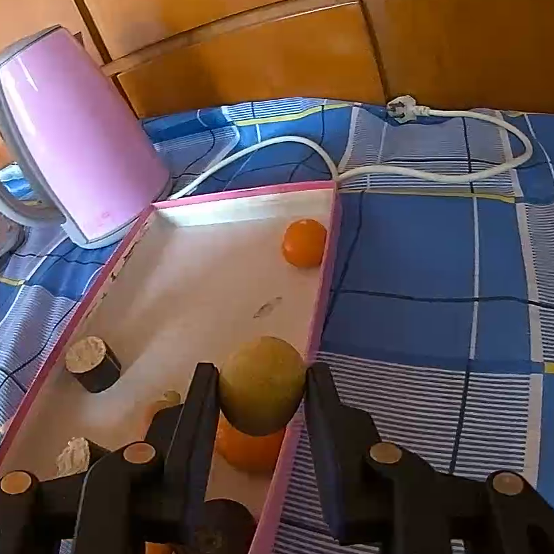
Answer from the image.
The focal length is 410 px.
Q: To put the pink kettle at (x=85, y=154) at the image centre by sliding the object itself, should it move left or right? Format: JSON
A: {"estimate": "right"}
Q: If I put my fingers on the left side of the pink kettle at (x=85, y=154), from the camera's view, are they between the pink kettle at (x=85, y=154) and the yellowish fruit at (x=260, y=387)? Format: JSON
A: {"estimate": "no"}
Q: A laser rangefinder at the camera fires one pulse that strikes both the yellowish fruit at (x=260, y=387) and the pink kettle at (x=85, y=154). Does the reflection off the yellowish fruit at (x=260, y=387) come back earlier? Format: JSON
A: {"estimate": "yes"}
